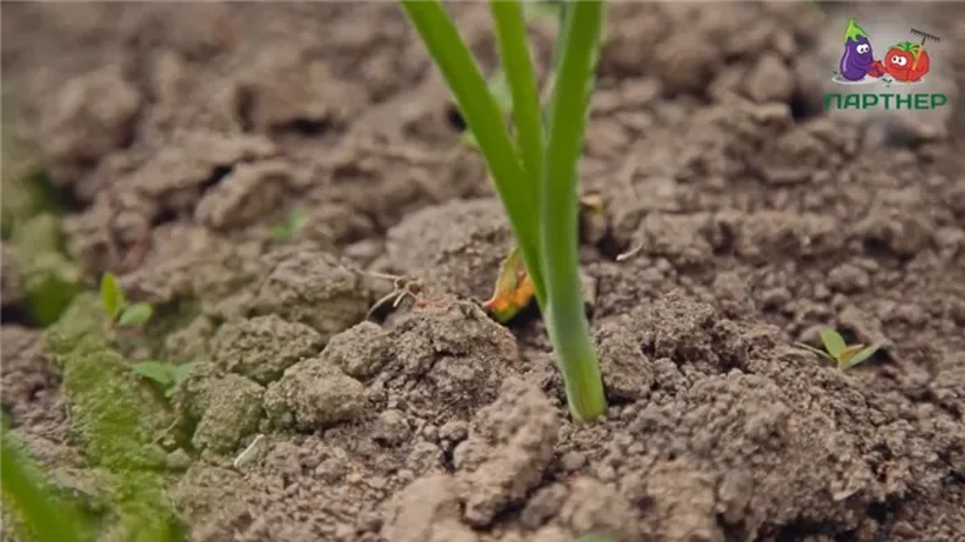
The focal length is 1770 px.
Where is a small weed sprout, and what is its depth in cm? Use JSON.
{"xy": [841, 350], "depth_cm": 55.5}
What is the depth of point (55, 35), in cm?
74.6
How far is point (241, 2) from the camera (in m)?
0.731
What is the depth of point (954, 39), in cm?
67.8
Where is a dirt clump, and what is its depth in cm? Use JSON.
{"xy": [505, 451], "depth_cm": 50.4}
